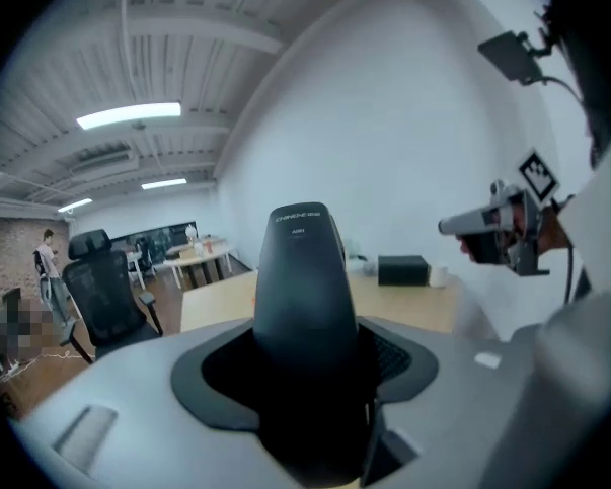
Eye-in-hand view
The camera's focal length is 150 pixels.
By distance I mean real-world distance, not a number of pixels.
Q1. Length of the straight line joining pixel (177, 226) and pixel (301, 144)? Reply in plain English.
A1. roughly 4.52 metres

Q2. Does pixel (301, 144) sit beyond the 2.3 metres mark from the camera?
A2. No

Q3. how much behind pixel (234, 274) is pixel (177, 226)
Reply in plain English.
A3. It's 0.86 metres deeper.

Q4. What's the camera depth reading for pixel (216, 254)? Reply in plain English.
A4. I'd estimate 1.65 metres.

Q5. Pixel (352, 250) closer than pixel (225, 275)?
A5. Yes

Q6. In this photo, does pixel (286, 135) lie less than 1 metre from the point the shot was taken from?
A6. No

